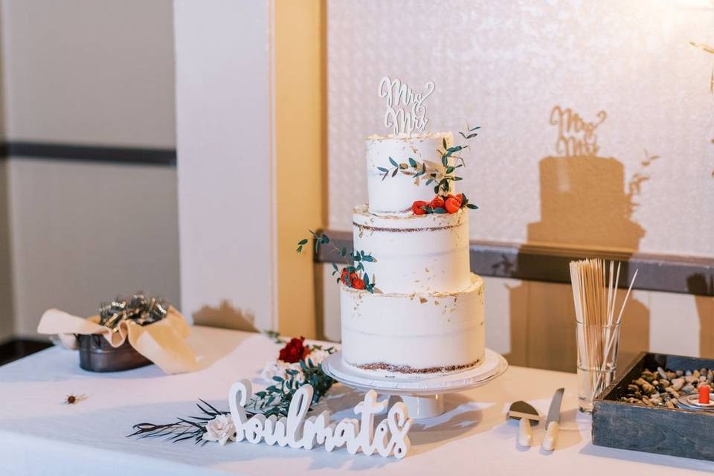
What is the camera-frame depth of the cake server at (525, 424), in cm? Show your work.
Edge pixels: (514, 401), (531, 445)
Real span across the line of sight ≈ 8.2 cm
Span in pixels = √((531 - 514)² + (445 - 401)²) = 47 px
Focal length ≈ 900 px
Distance = focal length · real span / span in pixels = 900 · 8.2 / 47 = 157.0 cm
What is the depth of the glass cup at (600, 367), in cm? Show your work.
Edge pixels: (593, 325), (590, 412)
Real span across the line of sight ≈ 15.5 cm
Span in pixels = √((593 - 590)² + (412 - 325)²) = 87 px
Distance = focal length · real span / span in pixels = 900 · 15.5 / 87 = 160.3 cm
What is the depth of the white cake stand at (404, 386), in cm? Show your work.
Edge pixels: (323, 370), (507, 365)
Real span across the line of sight ≈ 31.3 cm
Span in pixels = √((507 - 323)² + (370 - 365)²) = 184 px
Distance = focal length · real span / span in pixels = 900 · 31.3 / 184 = 153.1 cm
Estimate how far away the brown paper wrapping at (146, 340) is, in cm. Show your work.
Edge pixels: (36, 331), (189, 328)
Real span across the line of sight ≈ 31.1 cm
Span in pixels = √((189 - 36)² + (331 - 328)²) = 153 px
Distance = focal length · real span / span in pixels = 900 · 31.1 / 153 = 182.9 cm
